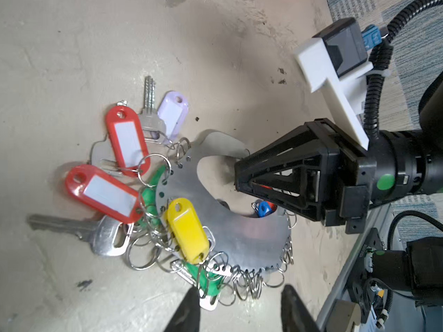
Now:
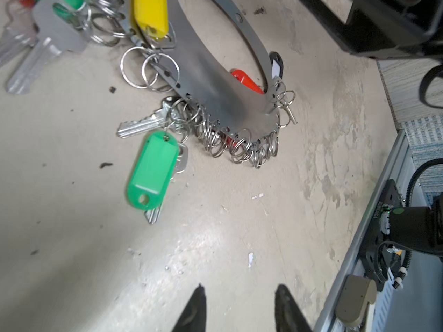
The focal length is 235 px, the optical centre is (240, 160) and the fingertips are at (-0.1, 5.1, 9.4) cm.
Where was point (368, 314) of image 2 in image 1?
out of view
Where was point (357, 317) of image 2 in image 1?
[344, 331]
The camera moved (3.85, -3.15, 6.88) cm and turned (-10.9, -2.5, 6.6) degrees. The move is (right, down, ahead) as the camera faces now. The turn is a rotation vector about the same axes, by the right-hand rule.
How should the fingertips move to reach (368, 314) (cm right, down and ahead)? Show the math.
In image 1: out of view, so can't triangulate
Depth by eye ≈ 27.4 cm
Right of the camera ≈ 15.0 cm
Down from the camera ≈ 16.8 cm
Offset = (right, down, depth) - fingertips = (15.0, 16.8, 27.4) - (-0.1, 5.1, 9.4) = (15.1, 11.7, 18.0) cm
Is that point where the fingertips would close? no
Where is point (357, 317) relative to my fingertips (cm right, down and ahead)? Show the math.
In image 1: (344, 331)
Lens distortion: small
Without the rotation = (344, 331) rotated by (10.9, 2.5, -6.6) degrees = (360, 261)
Disparity in y = 261 - 317 = -56 px
Pixels from centre = 261 - 160 = 101 px
Depth = (focal length × move down - pixels from centre × move ahead) / disparity = (235 × (-3.15) - 101 × 6.88) / (-56) = (-740.25 - 694.88) / (-56) = -1435.13 / (-56) = 25.6 cm
Right of the camera ≈ 12.8 cm
Down from the camera ≈ 15.9 cm
Offset = (right, down, depth) - fingertips = (12.8, 15.9, 25.6) - (-0.1, 5.1, 9.4) = (12.9, 10.8, 16.2) cm
Is that point where the fingertips would close? no
